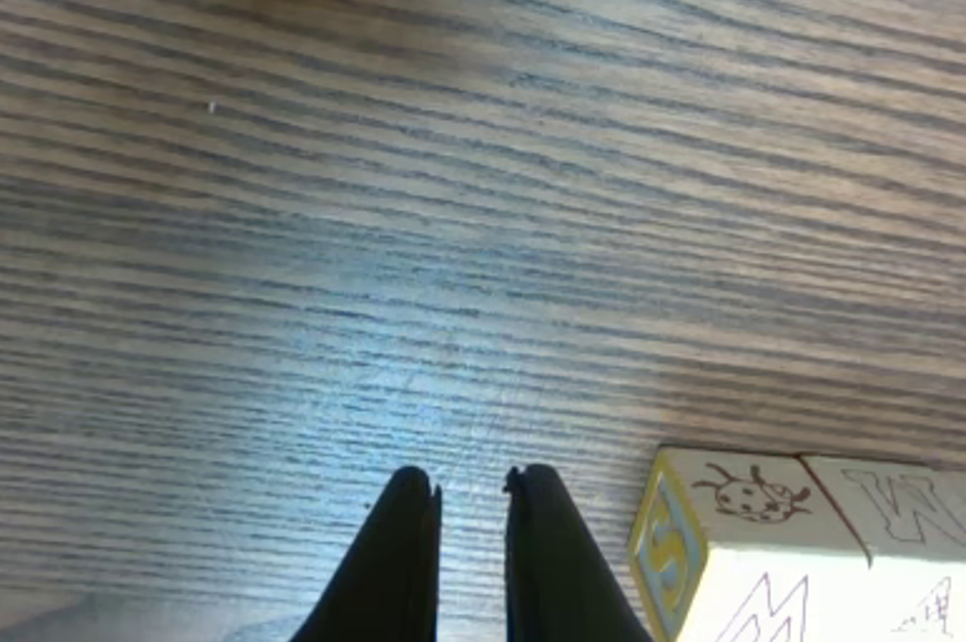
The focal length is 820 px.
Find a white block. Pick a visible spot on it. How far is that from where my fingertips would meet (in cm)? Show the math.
Where the fingertips would meet: pixel (453, 511), depth: about 9.5 cm
White block: pixel (746, 555), depth: about 13.9 cm
Forward = object depth - fingertip depth = 13.9 - 9.5 = 4.4 cm
Right of the fingertips: about 5.0 cm
Down from the fingertips: about 2.3 cm
Straight-line distance = sqrt(forward^2 + right^2 + down^2) = sqrt(4.4^2 + 5.0^2 + 2.3^2) = 7.0 cm
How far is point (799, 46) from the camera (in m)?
0.14
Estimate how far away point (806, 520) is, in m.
0.15
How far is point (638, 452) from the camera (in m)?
0.17
